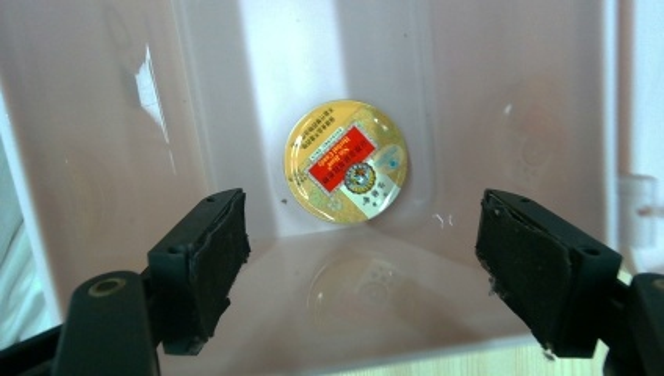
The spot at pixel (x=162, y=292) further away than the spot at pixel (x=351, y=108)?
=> Nope.
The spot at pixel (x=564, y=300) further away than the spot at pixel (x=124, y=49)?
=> Nope.
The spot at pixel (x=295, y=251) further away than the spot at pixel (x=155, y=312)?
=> Yep.
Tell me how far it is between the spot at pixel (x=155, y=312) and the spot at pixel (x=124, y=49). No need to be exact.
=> Estimated: 19 cm.
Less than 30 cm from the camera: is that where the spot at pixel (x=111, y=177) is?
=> Yep.
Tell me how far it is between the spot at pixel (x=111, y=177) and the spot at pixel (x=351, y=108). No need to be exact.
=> About 15 cm.
